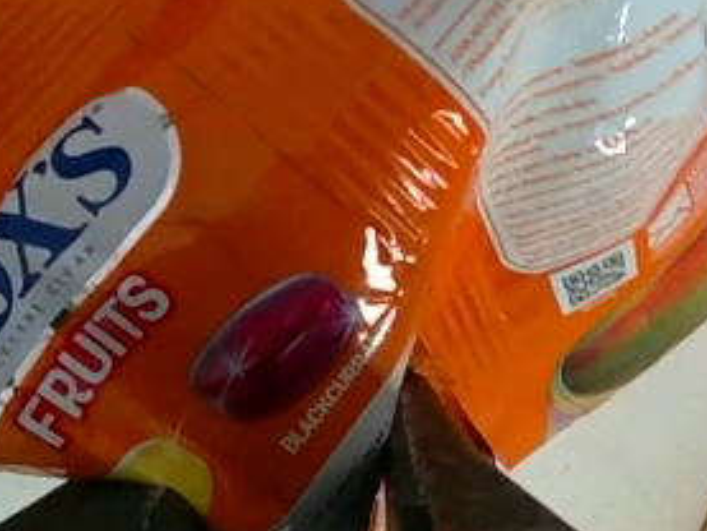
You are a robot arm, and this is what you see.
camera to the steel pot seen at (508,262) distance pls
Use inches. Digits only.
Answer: no steel pot in this image
At which pixel can you see an orange foil snack packet, and how far away, in inches?
Answer: (243,93), 4 in
